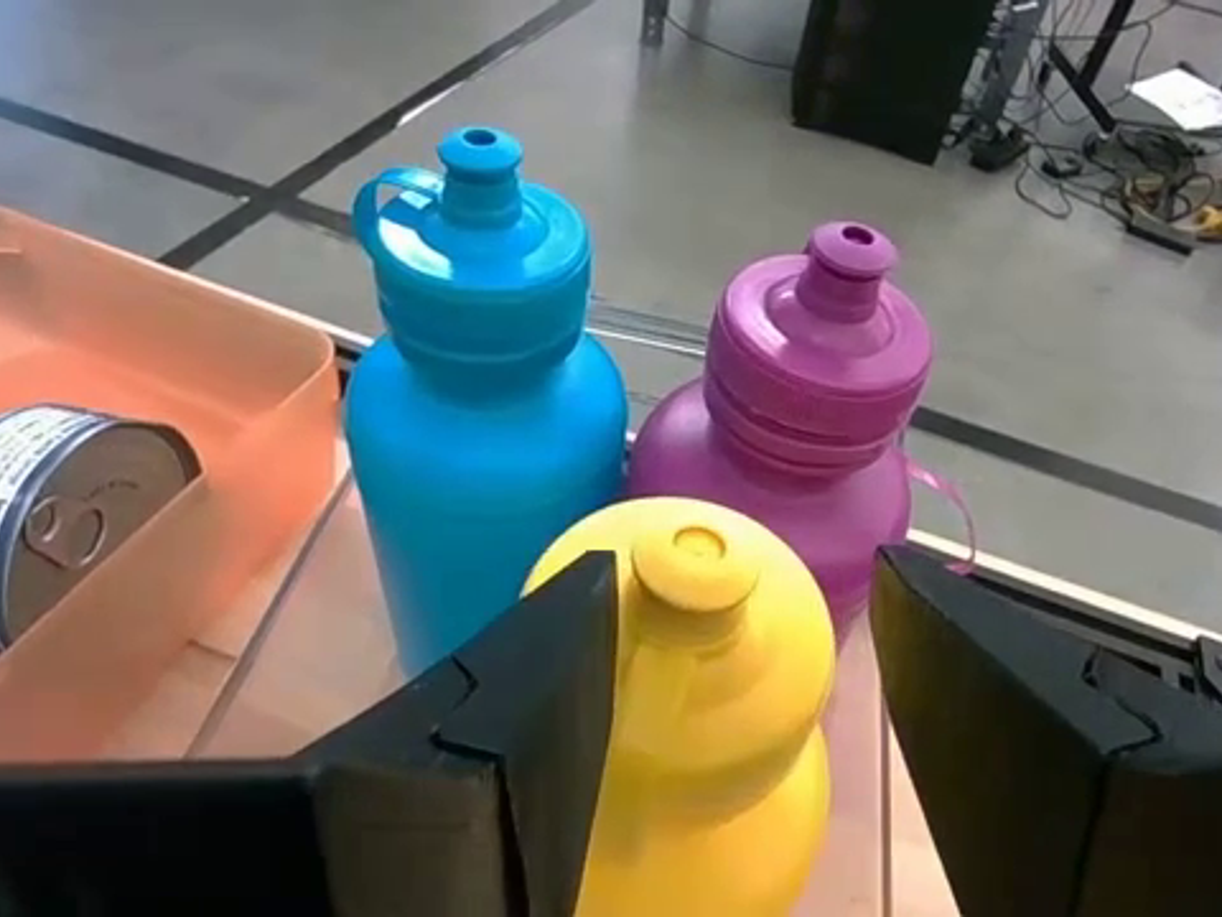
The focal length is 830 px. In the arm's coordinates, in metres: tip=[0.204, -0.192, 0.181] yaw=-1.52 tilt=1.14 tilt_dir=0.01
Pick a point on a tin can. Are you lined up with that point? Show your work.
Tin can: at (19, 500)
Spot straight below the gripper: (763, 592)
Error right in the picture ≈ -0.188 m
Error up in the picture ≈ 0.086 m
Picture right, in the arm's axes = (cos(yaw), sin(yaw)) = (cos(-1.52), sin(-1.52)) = (0.051, -0.999)
Picture up, in the arm's axes = (-sin(yaw), cos(yaw)) = (0.999, 0.051)
Move = error right × picture right + error up × picture up = -0.188 × (0.051, -0.999) + 0.086 × (0.999, 0.051) = (0.076, 0.192) m
Target = tip + move = (0.204, -0.192) + (0.076, 0.192) = (0.280, 0.000) m
Distance to move = √(0.076² + 0.192²) = 0.206 m
Lined up (within 0.02 m)? 0.206 ≥ 0.02, so no
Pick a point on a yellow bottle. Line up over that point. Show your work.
Yellow bottle: at (686, 689)
Spot straight below the gripper: (763, 592)
Error right in the picture ≈ -0.010 m
Error up in the picture ≈ -0.012 m
Picture right, in the arm's axes = (cos(yaw), sin(yaw)) = (cos(-1.52), sin(-1.52)) = (0.051, -0.999)
Picture up, in the arm's axes = (-sin(yaw), cos(yaw)) = (0.999, 0.051)
Move = error right × picture right + error up × picture up = -0.010 × (0.051, -0.999) + (-0.012) × (0.999, 0.051) = (-0.012, 0.009) m
Target = tip + move = (0.204, -0.192) + (-0.012, 0.009) = (0.192, -0.183) m
Distance to move = √((-0.012)² + 0.009²) = 0.015 m
Lined up to begin with (within 0.02 m)? 0.015 < 0.02, so yes
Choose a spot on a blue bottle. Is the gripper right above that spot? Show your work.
Blue bottle: at (484, 419)
Spot straight below the gripper: (763, 592)
Error right in the picture ≈ -0.053 m
Error up in the picture ≈ 0.077 m
Picture right, in the arm's axes = (cos(yaw), sin(yaw)) = (cos(-1.52), sin(-1.52)) = (0.051, -0.999)
Picture up, in the arm's axes = (-sin(yaw), cos(yaw)) = (0.999, 0.051)
Move = error right × picture right + error up × picture up = -0.053 × (0.051, -0.999) + 0.077 × (0.999, 0.051) = (0.074, 0.057) m
Target = tip + move = (0.204, -0.192) + (0.074, 0.057) = (0.278, -0.135) m
Distance to move = √(0.074² + 0.057²) = 0.093 m
Lined up (within 0.02 m)? 0.093 ≥ 0.02, so no
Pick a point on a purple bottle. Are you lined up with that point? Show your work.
Purple bottle: at (795, 406)
Spot straight below the gripper: (763, 592)
Error right in the picture ≈ 0.014 m
Error up in the picture ≈ 0.060 m
Picture right, in the arm's axes = (cos(yaw), sin(yaw)) = (cos(-1.52), sin(-1.52)) = (0.051, -0.999)
Picture up, in the arm's axes = (-sin(yaw), cos(yaw)) = (0.999, 0.051)
Move = error right × picture right + error up × picture up = 0.014 × (0.051, -0.999) + 0.060 × (0.999, 0.051) = (0.061, -0.011) m
Target = tip + move = (0.204, -0.192) + (0.061, -0.011) = (0.265, -0.203) m
Distance to move = √(0.061² + (-0.011)²) = 0.062 m
Lined up (within 0.02 m)? 0.062 ≥ 0.02, so no
